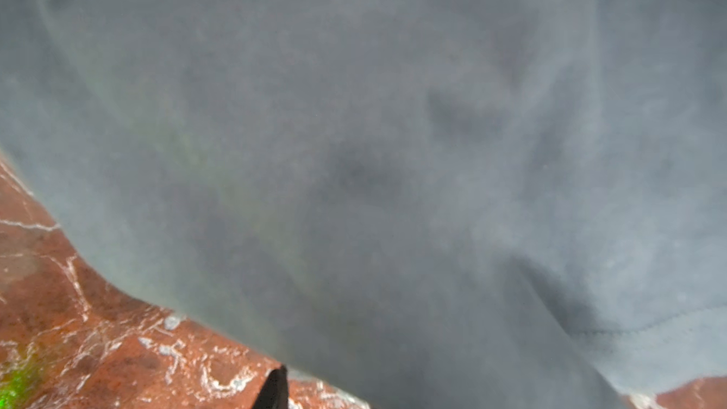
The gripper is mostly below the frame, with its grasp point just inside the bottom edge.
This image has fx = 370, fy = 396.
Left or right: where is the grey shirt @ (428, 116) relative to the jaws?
right
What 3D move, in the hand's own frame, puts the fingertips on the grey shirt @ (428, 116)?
25 mm right, then 62 mm up, then 22 mm forward
